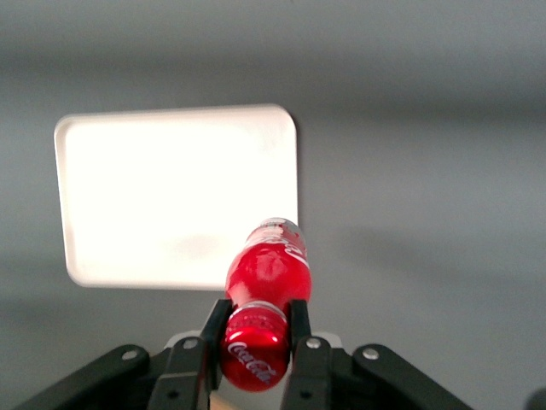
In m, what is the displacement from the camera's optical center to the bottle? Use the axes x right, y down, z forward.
(-0.004, 0.033, 0.157)
